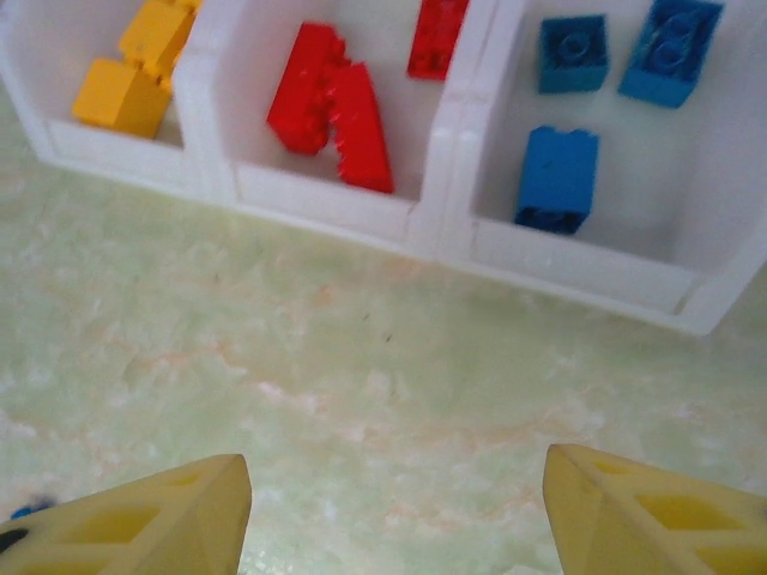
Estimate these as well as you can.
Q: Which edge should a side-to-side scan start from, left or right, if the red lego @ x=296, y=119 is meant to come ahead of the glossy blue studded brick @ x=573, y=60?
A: left
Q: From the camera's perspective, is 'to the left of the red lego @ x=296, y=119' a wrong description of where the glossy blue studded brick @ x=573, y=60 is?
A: yes
